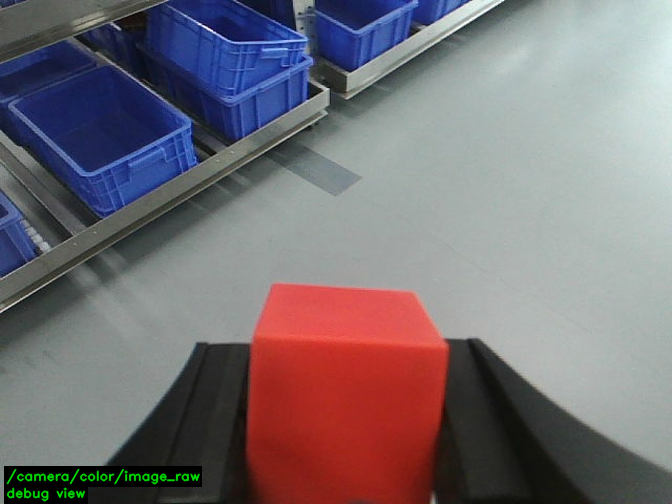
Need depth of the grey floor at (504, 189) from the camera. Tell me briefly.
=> 1.64 metres.
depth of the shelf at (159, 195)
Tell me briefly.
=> Estimated at 1.47 metres.
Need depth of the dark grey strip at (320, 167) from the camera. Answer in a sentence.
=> It's about 1.82 metres away.
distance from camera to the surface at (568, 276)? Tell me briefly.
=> 1.36 metres from the camera.
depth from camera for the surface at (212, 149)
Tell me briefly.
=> Roughly 1.57 metres from the viewpoint.
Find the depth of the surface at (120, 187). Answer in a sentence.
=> It's 1.36 metres away.
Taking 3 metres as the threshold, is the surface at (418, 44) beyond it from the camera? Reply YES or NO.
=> NO
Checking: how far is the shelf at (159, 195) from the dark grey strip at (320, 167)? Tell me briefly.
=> Roughly 0.58 metres.
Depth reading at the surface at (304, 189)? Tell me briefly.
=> Around 1.74 metres.
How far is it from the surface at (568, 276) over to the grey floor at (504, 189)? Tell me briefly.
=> approx 0.38 metres
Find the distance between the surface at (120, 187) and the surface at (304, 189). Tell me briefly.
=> Approximately 0.60 metres.
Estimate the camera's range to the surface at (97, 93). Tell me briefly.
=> Maybe 1.60 metres.
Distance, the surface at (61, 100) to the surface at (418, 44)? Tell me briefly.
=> 1.29 metres or so.
